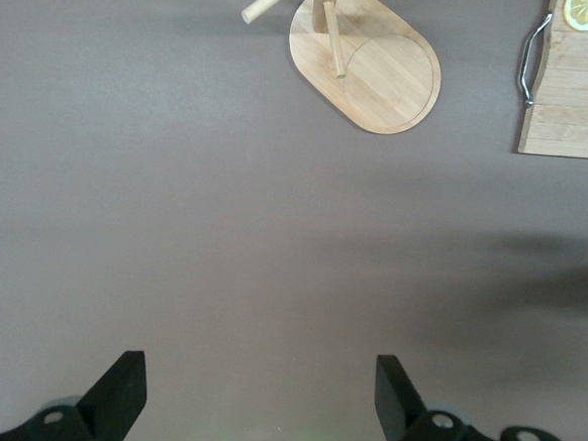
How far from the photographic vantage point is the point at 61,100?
0.548 meters

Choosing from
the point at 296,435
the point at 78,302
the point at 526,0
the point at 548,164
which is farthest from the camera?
the point at 296,435

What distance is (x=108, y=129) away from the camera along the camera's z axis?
0.558m

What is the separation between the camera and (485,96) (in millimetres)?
544

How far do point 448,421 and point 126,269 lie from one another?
1.927 ft

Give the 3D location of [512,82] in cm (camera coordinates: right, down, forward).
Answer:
(29.8, -18.9, 53.9)

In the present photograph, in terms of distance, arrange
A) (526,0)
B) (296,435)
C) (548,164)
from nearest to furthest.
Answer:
(526,0), (548,164), (296,435)

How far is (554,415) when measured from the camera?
2.153ft

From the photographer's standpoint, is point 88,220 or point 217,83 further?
point 88,220

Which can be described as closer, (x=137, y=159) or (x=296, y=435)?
(x=137, y=159)

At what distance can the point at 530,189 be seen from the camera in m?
0.571

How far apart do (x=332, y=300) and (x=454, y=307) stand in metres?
0.190

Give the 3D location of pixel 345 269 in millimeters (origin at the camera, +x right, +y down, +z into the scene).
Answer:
(78, 76, 602)

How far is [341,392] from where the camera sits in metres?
0.651

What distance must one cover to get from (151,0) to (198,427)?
67.3cm

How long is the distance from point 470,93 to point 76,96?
21.67 inches

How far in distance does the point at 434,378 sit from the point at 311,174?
396 millimetres

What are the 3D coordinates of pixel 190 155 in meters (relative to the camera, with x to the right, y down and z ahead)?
(-0.150, -0.093, 0.566)

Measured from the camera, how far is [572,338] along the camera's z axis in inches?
24.58

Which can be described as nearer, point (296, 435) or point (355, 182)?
point (355, 182)

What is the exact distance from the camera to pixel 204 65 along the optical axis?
538 mm

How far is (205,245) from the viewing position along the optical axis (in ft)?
1.955

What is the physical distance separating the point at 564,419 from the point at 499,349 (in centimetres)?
18.0
